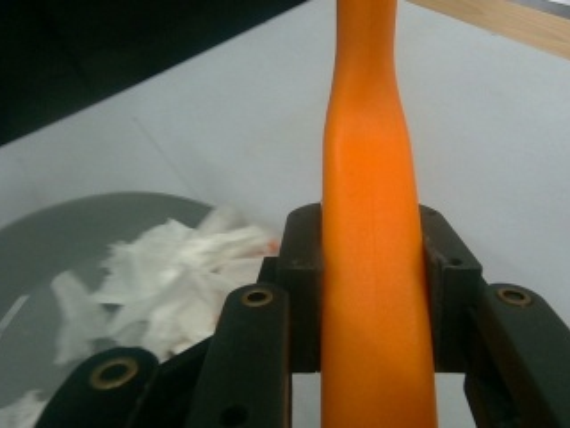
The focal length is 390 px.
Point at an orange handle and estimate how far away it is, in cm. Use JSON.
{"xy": [378, 387], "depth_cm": 7.2}
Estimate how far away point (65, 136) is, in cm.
32.2
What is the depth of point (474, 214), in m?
0.23
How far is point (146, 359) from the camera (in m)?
0.06
